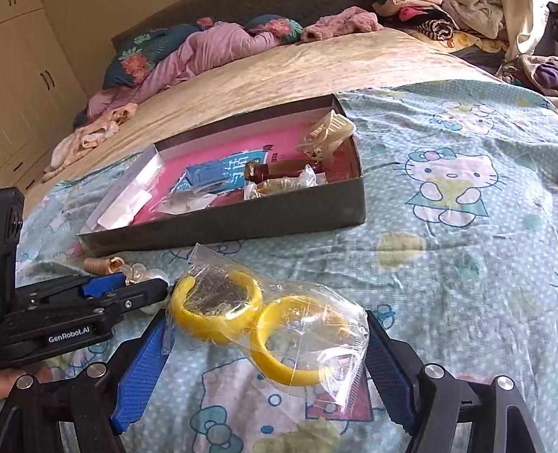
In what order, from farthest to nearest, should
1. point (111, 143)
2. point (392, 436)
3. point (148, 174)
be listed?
point (111, 143)
point (148, 174)
point (392, 436)

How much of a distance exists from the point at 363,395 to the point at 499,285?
0.355 ft

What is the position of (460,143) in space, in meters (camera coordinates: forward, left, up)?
(0.235, -0.191, 0.089)

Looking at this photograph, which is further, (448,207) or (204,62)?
(204,62)

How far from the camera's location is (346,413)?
0.381 feet

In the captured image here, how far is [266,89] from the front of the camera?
0.598m

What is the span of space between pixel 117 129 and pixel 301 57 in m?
0.748

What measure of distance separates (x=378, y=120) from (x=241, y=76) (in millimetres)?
664

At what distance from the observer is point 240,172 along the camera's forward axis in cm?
31.2

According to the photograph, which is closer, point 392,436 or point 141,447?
point 392,436

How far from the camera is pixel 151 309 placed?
7.74 inches

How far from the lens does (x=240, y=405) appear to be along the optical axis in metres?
0.136

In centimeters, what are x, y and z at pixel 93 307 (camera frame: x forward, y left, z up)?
(13.9, 11.6, -5.0)

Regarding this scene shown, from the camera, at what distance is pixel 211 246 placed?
233 mm

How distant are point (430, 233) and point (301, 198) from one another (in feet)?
0.320

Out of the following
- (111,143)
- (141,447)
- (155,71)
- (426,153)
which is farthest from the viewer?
(155,71)

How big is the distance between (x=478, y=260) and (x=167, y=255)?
0.818 feet

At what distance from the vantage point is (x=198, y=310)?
3.94 inches

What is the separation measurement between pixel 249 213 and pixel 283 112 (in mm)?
224

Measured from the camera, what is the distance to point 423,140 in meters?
0.263

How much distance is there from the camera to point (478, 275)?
0.141 meters

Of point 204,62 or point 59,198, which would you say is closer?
point 59,198

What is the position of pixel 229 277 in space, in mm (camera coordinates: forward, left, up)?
(118, 22, -22)
